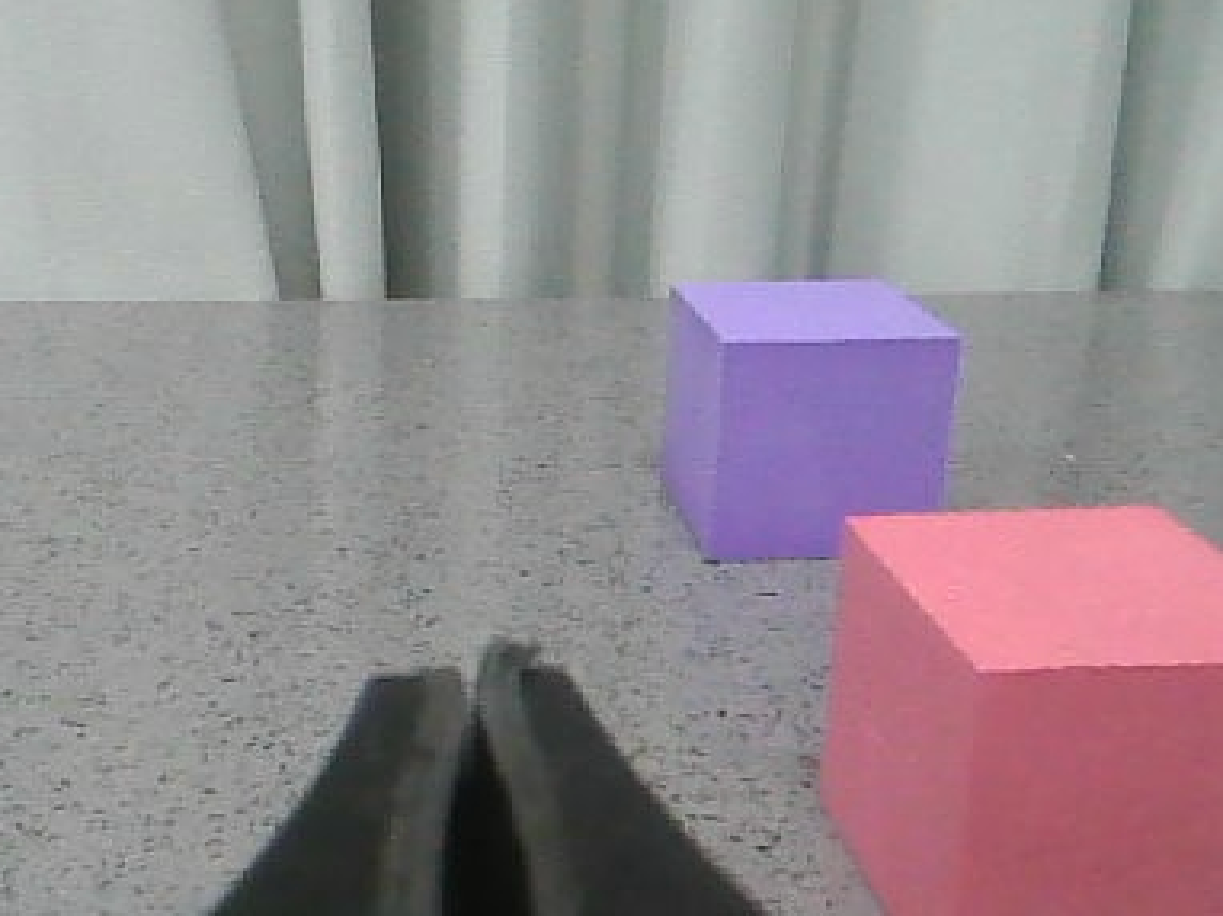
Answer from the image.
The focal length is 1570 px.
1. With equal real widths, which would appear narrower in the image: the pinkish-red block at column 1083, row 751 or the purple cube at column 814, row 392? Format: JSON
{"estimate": "the purple cube"}
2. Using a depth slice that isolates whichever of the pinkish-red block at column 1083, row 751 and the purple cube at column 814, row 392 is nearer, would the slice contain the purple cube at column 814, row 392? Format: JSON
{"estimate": "no"}
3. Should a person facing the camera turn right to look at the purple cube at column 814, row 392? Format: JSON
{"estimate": "no"}
